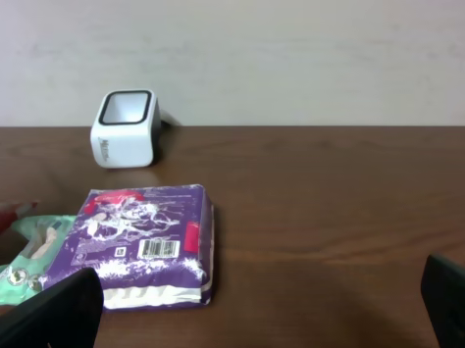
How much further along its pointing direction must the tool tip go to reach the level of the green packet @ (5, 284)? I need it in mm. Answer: 116 millimetres
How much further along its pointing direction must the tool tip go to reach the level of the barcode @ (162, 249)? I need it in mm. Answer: 134 millimetres
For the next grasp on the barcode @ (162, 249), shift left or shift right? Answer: Left
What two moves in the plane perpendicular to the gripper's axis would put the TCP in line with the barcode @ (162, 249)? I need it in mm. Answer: 74 millimetres left, then 89 millimetres down
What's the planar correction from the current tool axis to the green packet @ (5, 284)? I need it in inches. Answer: 7.7 inches left, then 4.3 inches down
